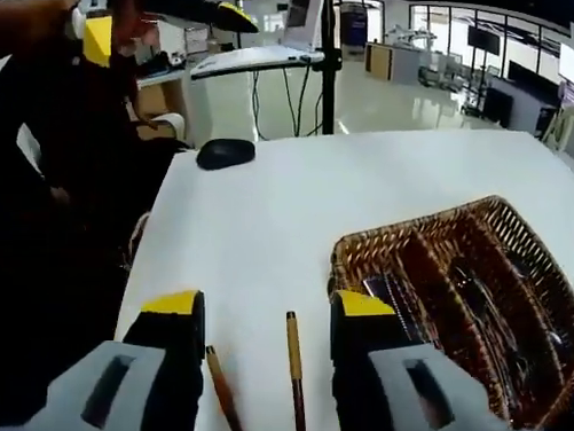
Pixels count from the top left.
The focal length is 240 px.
I'm curious how long the black mouse is. [cm] 10.0 centimetres
between the wicker tray and the black mouse which is further from camera The black mouse
